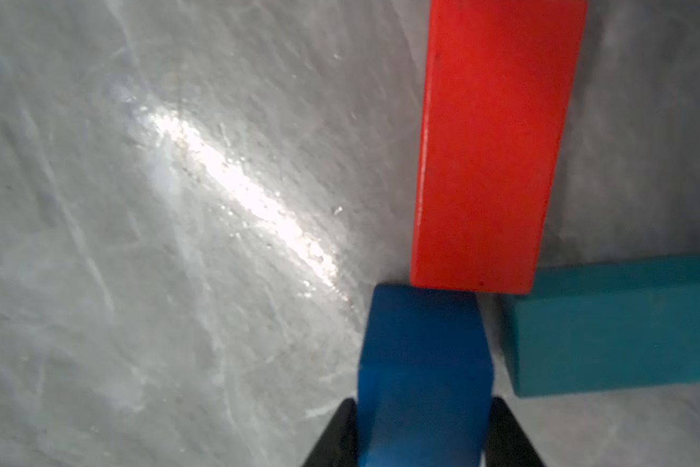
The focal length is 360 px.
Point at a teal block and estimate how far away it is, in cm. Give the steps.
Location: (611, 326)
Edge pixels: (625, 263), (636, 386)
Size in the image = √((636 − 625)² + (386 − 263)²) = 123 px
Real size ≈ 3.2 cm
Distance = focal length × real size ÷ size in the image = 360 × 3.2 ÷ 123 = 9.4 cm
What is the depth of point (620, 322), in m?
0.09
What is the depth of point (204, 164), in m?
0.09
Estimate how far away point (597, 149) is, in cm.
9.1
